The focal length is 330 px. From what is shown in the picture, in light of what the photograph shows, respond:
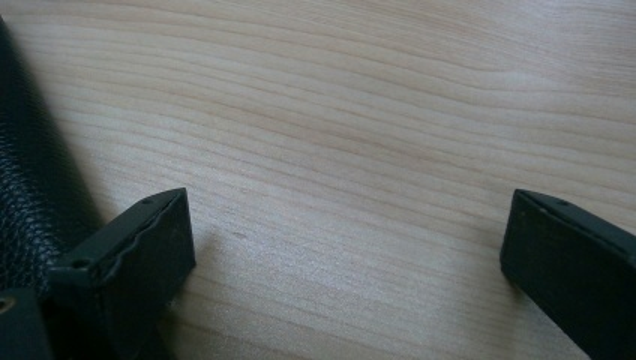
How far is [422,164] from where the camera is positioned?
0.109 m

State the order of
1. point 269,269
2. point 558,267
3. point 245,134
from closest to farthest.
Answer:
point 558,267, point 269,269, point 245,134

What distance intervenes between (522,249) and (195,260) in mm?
86

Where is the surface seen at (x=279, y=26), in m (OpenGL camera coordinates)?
(-0.016, 0.067, -0.141)

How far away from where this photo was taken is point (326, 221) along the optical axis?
0.327ft

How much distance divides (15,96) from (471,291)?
15.2cm

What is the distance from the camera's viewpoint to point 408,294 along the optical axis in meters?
0.090

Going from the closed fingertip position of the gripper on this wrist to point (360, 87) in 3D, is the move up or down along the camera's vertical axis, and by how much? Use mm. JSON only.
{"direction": "up", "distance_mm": 42}

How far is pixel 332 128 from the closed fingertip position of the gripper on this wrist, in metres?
0.025

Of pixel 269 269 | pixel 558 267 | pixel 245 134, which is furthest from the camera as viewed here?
pixel 245 134

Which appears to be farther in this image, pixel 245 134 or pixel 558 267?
pixel 245 134

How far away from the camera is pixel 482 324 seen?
8.6cm

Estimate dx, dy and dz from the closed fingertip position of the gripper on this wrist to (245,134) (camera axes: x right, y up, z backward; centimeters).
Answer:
(-3.4, 2.3, -0.3)

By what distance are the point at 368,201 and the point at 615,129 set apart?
0.094m

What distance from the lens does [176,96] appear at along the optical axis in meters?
0.123

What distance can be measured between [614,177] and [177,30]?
0.174 metres

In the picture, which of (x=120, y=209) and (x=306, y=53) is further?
(x=306, y=53)

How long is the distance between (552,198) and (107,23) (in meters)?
0.179

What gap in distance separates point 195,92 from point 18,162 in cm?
5.8

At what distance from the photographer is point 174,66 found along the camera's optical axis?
0.131 metres

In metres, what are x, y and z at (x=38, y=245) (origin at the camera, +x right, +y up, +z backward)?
(-0.067, -0.016, -0.078)

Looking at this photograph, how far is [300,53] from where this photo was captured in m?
0.133

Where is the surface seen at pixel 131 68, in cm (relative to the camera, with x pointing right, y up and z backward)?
(-7.5, 4.5, -13.1)

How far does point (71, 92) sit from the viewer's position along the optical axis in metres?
0.125

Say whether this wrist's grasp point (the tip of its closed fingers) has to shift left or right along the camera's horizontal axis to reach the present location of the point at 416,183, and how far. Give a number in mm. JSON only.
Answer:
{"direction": "right", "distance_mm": 23}

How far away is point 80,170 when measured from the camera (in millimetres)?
108
